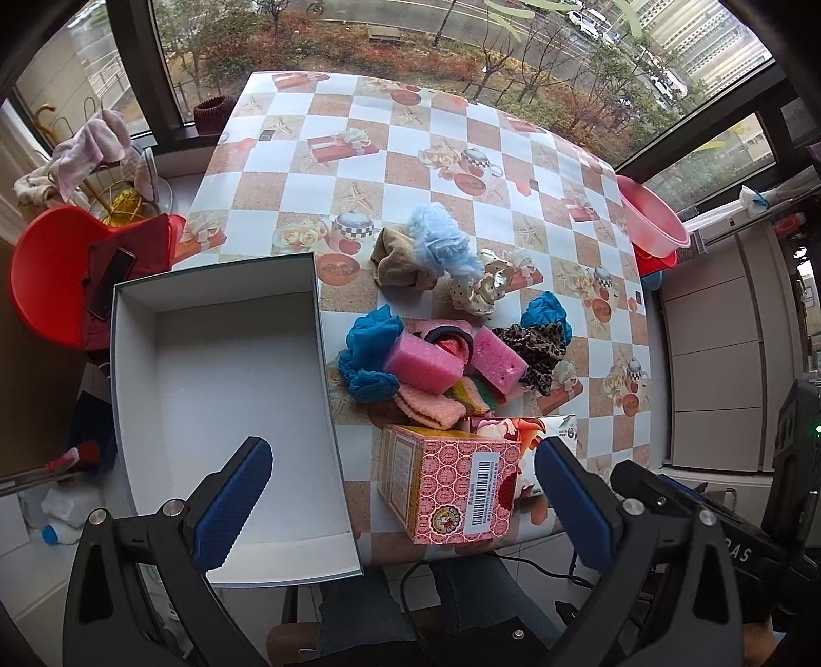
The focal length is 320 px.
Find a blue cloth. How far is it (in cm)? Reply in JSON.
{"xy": [545, 309], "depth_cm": 37.1}
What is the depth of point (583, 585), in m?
0.907
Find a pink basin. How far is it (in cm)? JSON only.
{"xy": [657, 230], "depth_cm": 72.5}
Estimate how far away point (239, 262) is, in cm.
23.5
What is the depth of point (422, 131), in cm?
41.4
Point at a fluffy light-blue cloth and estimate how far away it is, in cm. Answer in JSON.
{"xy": [440, 244], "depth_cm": 28.2}
